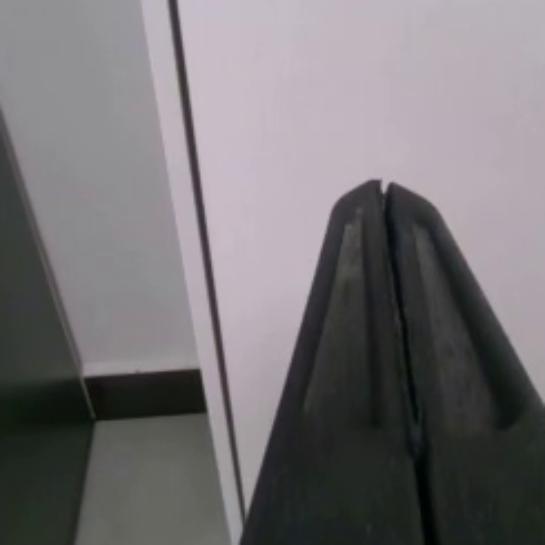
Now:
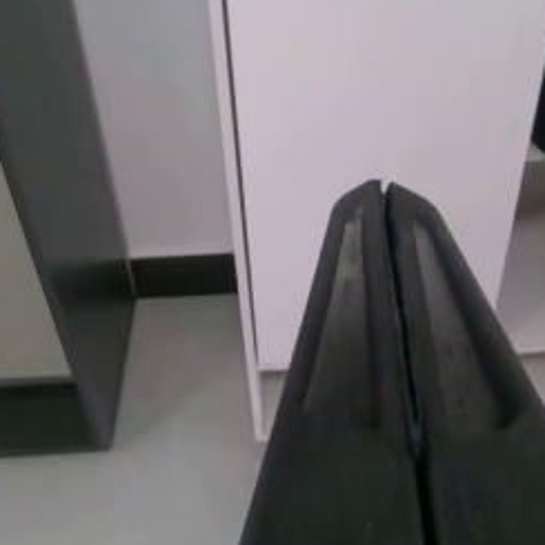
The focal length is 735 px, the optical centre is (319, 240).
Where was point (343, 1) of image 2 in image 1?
[397, 116]
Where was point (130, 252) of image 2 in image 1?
[84, 369]
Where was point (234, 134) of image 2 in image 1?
[207, 317]
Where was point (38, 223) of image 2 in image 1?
out of view
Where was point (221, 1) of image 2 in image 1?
[175, 122]
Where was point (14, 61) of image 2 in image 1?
out of view
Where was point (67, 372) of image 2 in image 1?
out of view
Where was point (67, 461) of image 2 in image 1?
out of view
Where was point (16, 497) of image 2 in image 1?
out of view
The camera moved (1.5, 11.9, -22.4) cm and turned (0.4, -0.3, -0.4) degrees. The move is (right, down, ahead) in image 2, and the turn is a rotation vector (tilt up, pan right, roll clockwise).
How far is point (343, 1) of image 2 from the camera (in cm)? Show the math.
In image 1: (397, 116)
Lens distortion: small
With the camera's turn undone = (397, 116) rotated by (-0.4, 0.3, 0.4) degrees = (402, 122)
Shift in y = 122 - 1 = 121 px
Pixels from centre = 122 - 240 = -118 px
Depth = (focal length * move down - pixels from centre * move ahead) / shift = (735 * 11.9 - (-118) * (-22.4)) / 121 = (8746.5 - 2643.2) / 121 = 6103.3 / 121 = 50.4 cm
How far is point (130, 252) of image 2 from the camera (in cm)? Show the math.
In image 1: (84, 369)
Lens distortion: small
With the camera's turn undone = (84, 369) rotated by (-0.4, 0.3, 0.4) degrees = (87, 372)
Shift in y = 372 - 252 = 120 px
Pixels from centre = 372 - 240 = 132 px
Depth = (focal length * move down - pixels from centre * move ahead) / shift = (735 * 11.9 - 132 * (-22.4)) / 120 = (8746.5 - (-2956.8)) / 120 = 11703.3 / 120 = 97.5 cm
